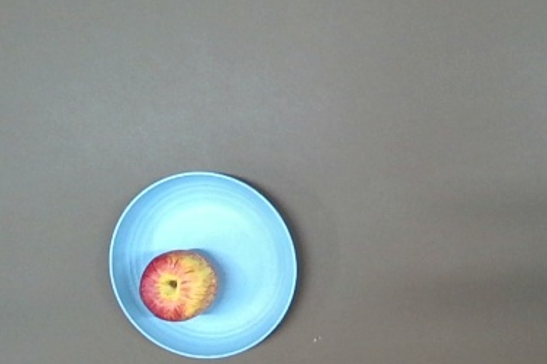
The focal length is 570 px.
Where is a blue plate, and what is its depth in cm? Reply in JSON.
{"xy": [211, 214], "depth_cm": 60.4}
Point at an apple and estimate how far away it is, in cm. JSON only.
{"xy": [179, 279], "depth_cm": 55.5}
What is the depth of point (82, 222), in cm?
61.4
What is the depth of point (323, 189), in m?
0.60
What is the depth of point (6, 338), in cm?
63.5
